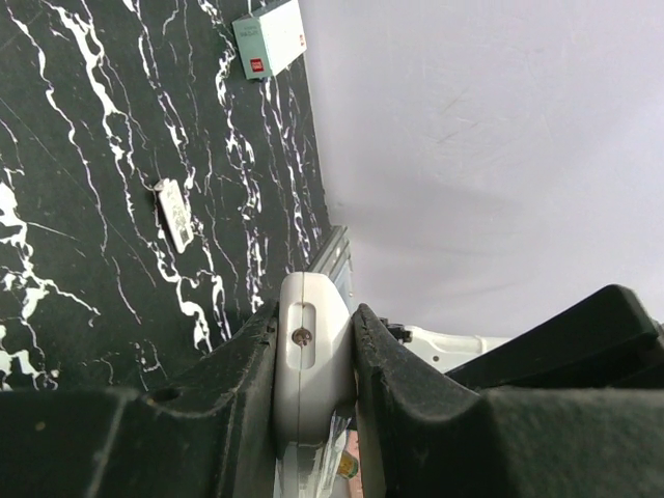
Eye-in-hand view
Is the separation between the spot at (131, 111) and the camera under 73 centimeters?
yes

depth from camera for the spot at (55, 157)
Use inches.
About 9.8 inches from the camera.

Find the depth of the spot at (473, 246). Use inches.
Close to 29.9 inches.

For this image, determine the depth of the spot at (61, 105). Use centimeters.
Looks like 25.2 centimeters.

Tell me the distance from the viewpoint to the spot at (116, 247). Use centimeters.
Its depth is about 29.3 centimeters.

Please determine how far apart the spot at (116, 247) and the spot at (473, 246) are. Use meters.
It's about 0.603 meters.

